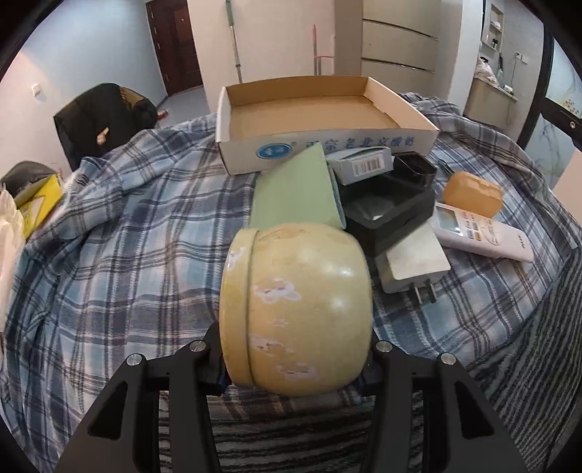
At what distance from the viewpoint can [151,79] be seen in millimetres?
2306

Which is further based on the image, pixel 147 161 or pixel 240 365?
pixel 147 161

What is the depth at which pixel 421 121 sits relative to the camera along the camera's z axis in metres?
0.21

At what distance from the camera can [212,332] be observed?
0.09 metres

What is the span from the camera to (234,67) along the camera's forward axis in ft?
3.71

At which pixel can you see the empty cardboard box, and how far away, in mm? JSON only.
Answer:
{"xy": [322, 138], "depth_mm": 186}

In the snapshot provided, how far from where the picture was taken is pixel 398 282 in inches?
4.73

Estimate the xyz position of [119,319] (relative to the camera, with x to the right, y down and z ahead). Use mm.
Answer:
(-132, 57, 128)

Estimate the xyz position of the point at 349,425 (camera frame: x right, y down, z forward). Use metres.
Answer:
(0.030, 0.092, 0.084)

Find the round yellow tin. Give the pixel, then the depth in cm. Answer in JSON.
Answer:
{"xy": [294, 309], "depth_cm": 6.4}

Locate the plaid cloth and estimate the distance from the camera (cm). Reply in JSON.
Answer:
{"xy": [120, 254], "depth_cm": 15.9}

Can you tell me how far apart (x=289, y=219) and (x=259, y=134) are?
0.543 ft

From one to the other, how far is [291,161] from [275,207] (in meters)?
0.05

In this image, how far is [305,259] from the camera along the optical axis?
7.1 centimetres

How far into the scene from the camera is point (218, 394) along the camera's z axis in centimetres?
6.4

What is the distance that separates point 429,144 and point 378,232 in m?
0.19

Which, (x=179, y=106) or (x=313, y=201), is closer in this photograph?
(x=313, y=201)

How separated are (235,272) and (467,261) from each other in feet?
0.58

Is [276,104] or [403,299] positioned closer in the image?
[403,299]

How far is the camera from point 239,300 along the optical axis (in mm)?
67
